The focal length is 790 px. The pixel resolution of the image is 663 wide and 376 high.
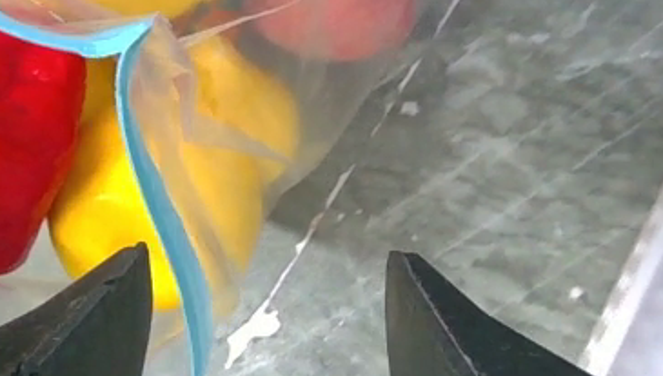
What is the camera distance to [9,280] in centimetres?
41.8

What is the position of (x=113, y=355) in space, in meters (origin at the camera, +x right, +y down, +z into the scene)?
(-0.033, 0.025, 0.118)

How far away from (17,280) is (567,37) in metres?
0.30

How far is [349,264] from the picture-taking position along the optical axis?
0.38m

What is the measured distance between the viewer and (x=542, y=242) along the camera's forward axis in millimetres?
359

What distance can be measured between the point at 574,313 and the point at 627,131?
0.274ft

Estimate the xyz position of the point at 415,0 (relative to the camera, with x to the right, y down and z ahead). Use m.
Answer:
(0.039, -0.089, 0.372)

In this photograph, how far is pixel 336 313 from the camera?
37.9 cm

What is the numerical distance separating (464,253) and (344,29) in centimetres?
11.6

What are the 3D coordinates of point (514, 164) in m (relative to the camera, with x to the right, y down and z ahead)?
(0.083, -0.011, 0.362)

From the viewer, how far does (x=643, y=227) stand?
0.35 metres

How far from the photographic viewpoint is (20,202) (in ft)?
0.75

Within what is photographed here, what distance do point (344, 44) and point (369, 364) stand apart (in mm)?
150

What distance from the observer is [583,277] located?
0.35m

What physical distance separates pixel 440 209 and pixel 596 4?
0.12m

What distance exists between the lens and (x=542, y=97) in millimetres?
360

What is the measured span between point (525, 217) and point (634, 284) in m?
0.09

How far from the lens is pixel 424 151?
14.59 inches
